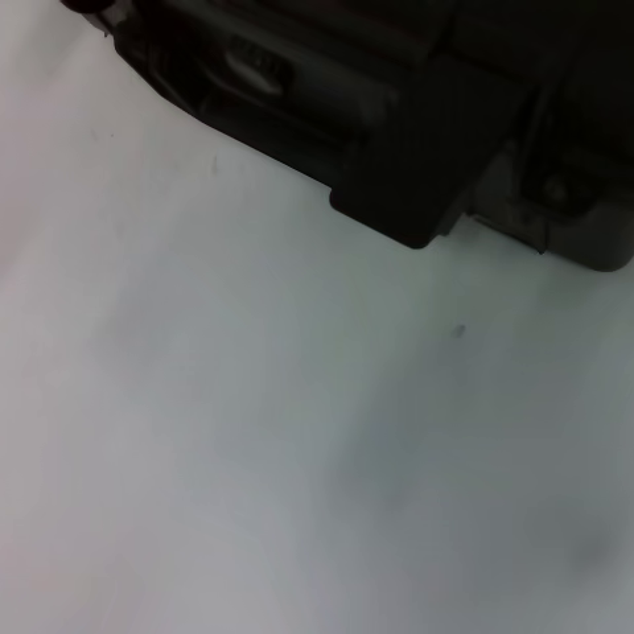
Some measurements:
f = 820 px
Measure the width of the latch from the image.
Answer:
0.025 metres
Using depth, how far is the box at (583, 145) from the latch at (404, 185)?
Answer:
0.047 metres
